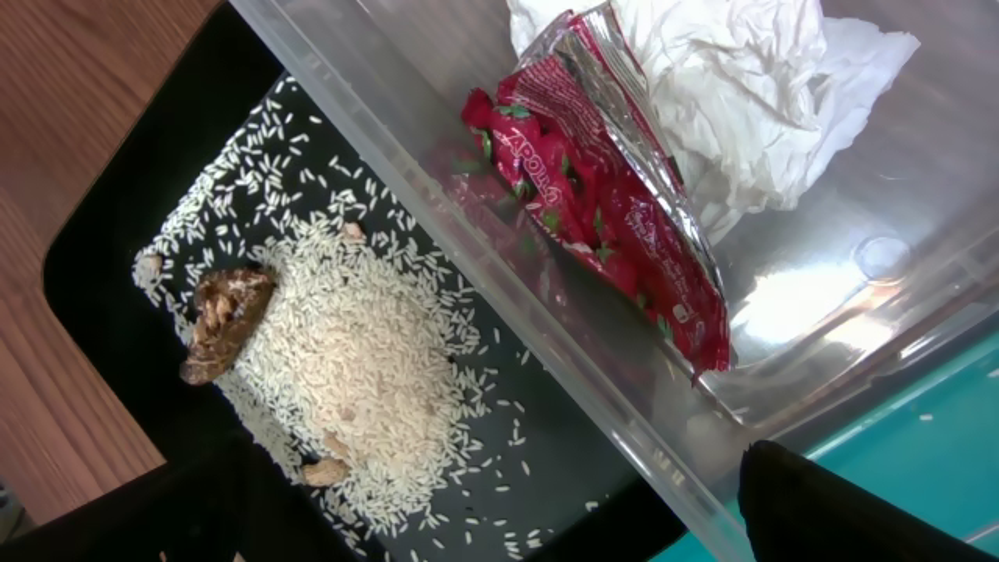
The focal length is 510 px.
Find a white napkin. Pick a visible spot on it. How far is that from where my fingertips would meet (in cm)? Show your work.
Where the fingertips would meet: pixel (496, 462), depth: about 9.5 cm
White napkin: pixel (768, 72), depth: about 15.9 cm
Forward = object depth - fingertip depth = 15.9 - 9.5 = 6.4 cm
Right of the fingertips: about 8.6 cm
Down from the fingertips: about -10.0 cm
Straight-line distance = sqrt(forward^2 + right^2 + down^2) = sqrt(6.4^2 + 8.6^2 + (-10.0)^2) = 14.7 cm
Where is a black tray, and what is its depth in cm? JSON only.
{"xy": [227, 71], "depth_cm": 22.3}
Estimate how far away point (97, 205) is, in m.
0.235
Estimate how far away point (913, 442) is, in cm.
18.8
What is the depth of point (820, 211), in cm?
18.8
